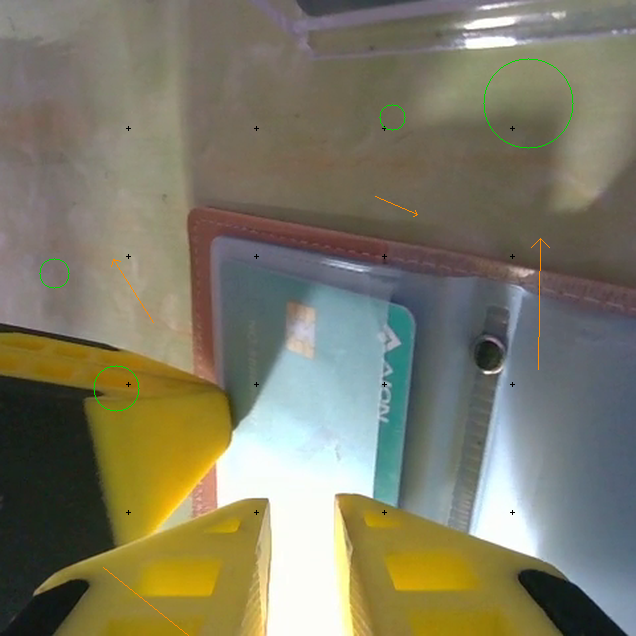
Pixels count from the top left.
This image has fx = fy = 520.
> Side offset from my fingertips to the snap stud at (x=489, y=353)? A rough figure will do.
right: 3 cm
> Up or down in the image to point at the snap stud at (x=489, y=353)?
up
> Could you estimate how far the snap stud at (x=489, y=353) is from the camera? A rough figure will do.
9 cm
